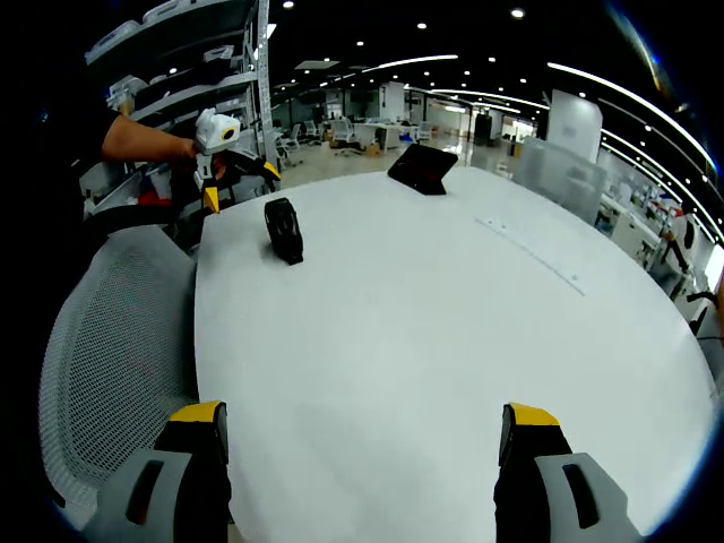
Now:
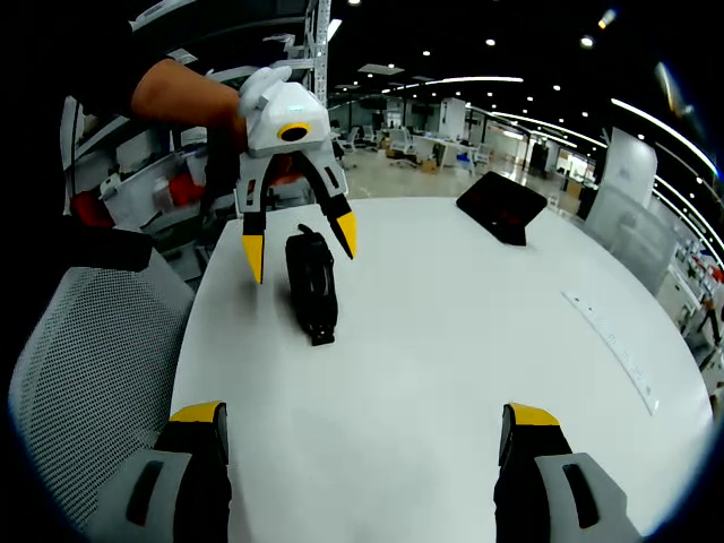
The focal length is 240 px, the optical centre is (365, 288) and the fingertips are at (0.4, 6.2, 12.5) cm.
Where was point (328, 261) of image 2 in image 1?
[293, 211]
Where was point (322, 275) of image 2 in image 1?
[291, 218]
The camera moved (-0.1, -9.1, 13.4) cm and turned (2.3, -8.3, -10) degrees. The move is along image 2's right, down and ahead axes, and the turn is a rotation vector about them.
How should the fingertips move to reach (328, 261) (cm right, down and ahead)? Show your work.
Match in image 1: (293, 211)
Lens distortion: too large to triangulate
Depth ≈ 23.7 cm
Right of the camera = (x - centre x) * depth / focal length = (328 - 365) * 23.7 / 240 = -3.7 cm
Down from the camera = (y - centre y) * depth / focal length = (261 - 288) * 23.7 / 240 = -2.7 cm
From the fingertips = (right, down, depth) - fingertips = (-3.7, -2.7, 23.7) - (0.4, 6.2, 12.5) = (-4.1, -8.9, 11.2) cm
Would the fingertips close on that exact spot? no
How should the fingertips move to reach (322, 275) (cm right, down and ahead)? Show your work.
Match in image 1: (291, 218)
Lens distortion: too large to triangulate
Depth ≈ 23.4 cm
Right of the camera = (x - centre x) * depth / focal length = (322 - 365) * 23.4 / 240 = -4.2 cm
Down from the camera = (y - centre y) * depth / focal length = (275 - 288) * 23.4 / 240 = -1.3 cm
From the fingertips = (right, down, depth) - fingertips = (-4.2, -1.3, 23.4) - (0.4, 6.2, 12.5) = (-4.6, -7.5, 10.9) cm
Would the fingertips close on that exact spot? no
